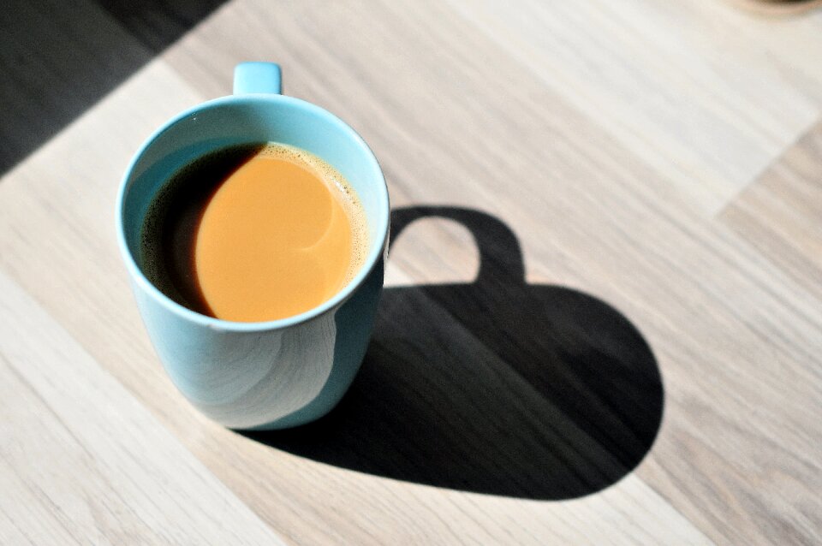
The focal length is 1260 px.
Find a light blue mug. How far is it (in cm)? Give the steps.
Pixel: (273, 347)
Edges: (245, 62), (271, 427)
Apparent size = √((271 - 245)² + (427 - 62)²) = 366 px
Actual size ≈ 12.1 cm
Depth = focal length × actual size / apparent size = 1260 × 12.1 / 366 = 41.7 cm
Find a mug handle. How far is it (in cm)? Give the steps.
Pixel: (258, 78)
Edges: (234, 78), (282, 79)
Apparent size = √((282 - 234)² + (79 - 78)²) = 48 px
Actual size ≈ 1.6 cm
Depth = focal length × actual size / apparent size = 1260 × 1.6 / 48 = 42.0 cm
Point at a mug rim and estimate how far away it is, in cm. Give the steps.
Pixel: (277, 322)
Edges: (118, 237), (388, 204)
Apparent size = √((388 - 118)² + (237 - 204)²) = 272 px
Actual size ≈ 8.3 cm
Depth = focal length × actual size / apparent size = 1260 × 8.3 / 272 = 38.4 cm
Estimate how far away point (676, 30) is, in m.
0.578
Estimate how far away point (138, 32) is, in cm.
54.9
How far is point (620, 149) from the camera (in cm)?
54.2
